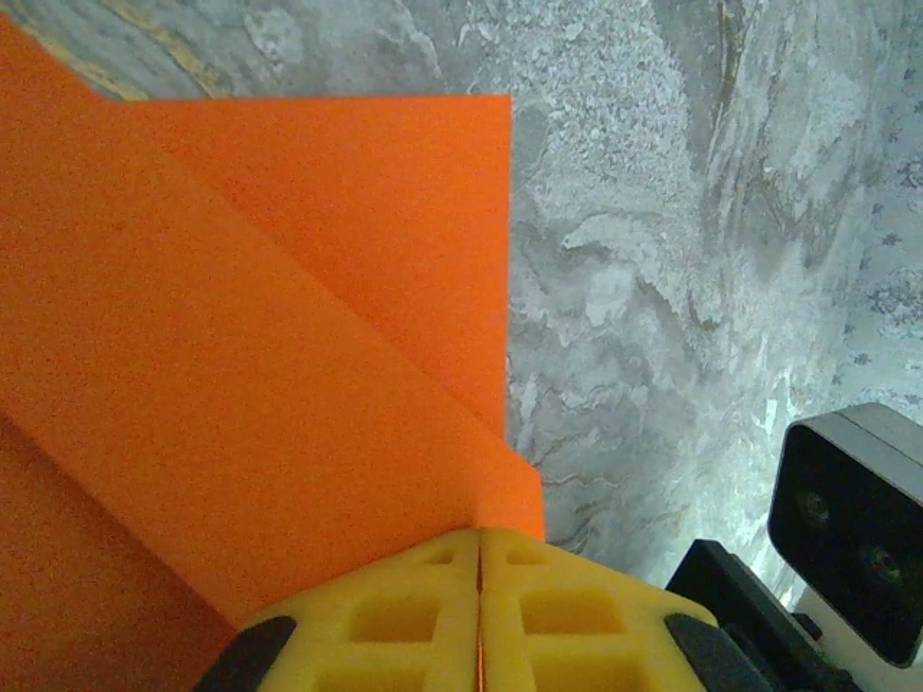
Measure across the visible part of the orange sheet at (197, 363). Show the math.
Actual size ~ 3.0 cm
Edges: (88, 489), (288, 259)
Apparent size = sqrt((288 - 88)**2 + (489 - 259)**2) = 305 px
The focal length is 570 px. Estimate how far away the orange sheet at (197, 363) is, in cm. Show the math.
Depth = focal length * actual size / apparent size = 570 * 3.0 / 305 = 5.6 cm
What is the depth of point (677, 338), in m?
0.180
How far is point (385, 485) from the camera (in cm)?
7.7
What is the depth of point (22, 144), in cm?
4.7
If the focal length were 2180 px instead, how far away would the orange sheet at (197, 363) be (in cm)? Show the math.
Depth = focal length * actual size / apparent size = 2180 * 3.0 / 305 = 21.4 cm
